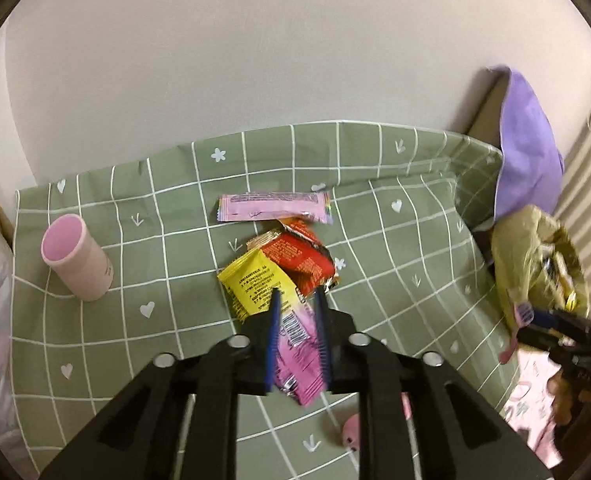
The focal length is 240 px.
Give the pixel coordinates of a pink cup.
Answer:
(76,258)

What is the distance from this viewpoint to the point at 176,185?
8.24 inches

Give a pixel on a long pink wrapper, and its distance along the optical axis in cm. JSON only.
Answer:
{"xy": [274, 207], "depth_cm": 23.9}

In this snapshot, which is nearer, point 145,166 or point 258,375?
point 258,375

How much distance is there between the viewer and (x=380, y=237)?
273 mm

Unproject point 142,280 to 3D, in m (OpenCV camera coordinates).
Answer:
(-0.138, 0.037, 0.185)

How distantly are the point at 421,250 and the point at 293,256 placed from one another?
0.573ft

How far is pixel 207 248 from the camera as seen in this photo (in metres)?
0.223

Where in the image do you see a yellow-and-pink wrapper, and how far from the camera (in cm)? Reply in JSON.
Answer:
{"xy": [258, 285], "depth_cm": 18.5}

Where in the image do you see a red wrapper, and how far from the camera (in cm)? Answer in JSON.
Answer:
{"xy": [304, 262], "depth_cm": 20.7}

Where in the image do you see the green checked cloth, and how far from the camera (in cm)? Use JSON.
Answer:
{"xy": [396, 262], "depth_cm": 27.1}

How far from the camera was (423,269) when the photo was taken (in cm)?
27.5

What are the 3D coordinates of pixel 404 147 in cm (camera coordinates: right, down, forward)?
(12.2, -10.3, 23.6)

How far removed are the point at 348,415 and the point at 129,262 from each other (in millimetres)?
240

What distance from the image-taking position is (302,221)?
9.86 inches

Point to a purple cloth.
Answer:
(526,152)

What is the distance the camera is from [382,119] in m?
0.255

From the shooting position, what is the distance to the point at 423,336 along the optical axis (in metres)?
0.220

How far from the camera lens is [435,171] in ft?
0.940

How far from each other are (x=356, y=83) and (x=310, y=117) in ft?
0.207

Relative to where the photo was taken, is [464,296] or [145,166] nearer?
[145,166]

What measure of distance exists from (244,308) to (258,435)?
0.103 metres

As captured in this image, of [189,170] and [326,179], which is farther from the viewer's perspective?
[326,179]
